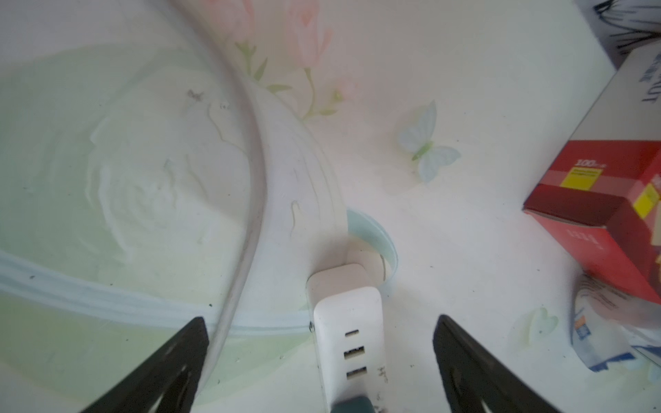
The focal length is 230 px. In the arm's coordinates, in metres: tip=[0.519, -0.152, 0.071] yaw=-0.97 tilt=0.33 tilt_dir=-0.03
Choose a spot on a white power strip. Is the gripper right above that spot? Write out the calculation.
White power strip: at (343, 296)
Where the gripper would land: (307, 268)
Error right in the picture ≈ 0.017 m
Error up in the picture ≈ -0.007 m
Picture right, in the arm's axes = (cos(yaw), sin(yaw)) = (cos(-0.97), sin(-0.97)) = (0.565, -0.825)
Picture up, in the arm's axes = (-sin(yaw), cos(yaw)) = (0.825, 0.565)
Move = error right × picture right + error up × picture up = 0.017 × (0.565, -0.825) + (-0.007) × (0.825, 0.565) = (0.004, -0.018) m
New position = tip + move = (0.519, -0.152) + (0.004, -0.018) = (0.523, -0.170) m
Distance to move = √(0.004² + (-0.018)²) = 0.018 m
Lined up (within 0.02 m)? 0.018 < 0.02, so yes
